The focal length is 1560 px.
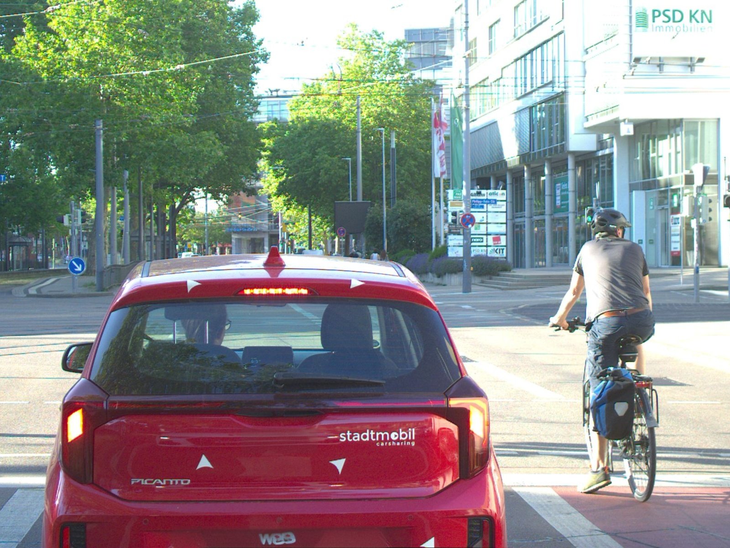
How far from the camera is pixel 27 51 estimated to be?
6390cm

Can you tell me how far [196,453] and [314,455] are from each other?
384 mm

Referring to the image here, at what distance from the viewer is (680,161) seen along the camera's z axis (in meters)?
68.9

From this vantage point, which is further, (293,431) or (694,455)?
(694,455)

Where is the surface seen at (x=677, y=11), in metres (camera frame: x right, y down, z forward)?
(13.21, -11.01, 66.08)

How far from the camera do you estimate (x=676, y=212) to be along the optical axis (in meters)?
70.9

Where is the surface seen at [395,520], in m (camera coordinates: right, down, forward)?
(0.10, 0.80, 5.13)

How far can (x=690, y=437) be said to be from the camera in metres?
13.1

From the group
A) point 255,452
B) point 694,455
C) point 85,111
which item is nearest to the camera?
point 255,452

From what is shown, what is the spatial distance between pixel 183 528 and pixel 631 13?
63.8m

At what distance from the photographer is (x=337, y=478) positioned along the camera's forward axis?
5.09m

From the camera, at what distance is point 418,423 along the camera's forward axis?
5.17 m

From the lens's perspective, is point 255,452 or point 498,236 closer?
point 255,452

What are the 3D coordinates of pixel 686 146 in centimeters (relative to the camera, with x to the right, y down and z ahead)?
(1414, -556, 6865)

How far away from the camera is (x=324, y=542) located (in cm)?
508

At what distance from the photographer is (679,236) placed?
69950mm

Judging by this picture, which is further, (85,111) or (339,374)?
(85,111)

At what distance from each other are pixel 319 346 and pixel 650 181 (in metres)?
71.4

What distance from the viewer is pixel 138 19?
207ft

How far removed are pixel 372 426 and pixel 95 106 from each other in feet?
193

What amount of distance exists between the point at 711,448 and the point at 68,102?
5372 cm

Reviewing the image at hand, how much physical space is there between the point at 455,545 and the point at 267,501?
2.08ft

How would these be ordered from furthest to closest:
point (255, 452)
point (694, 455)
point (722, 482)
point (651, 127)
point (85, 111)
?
1. point (651, 127)
2. point (85, 111)
3. point (694, 455)
4. point (722, 482)
5. point (255, 452)
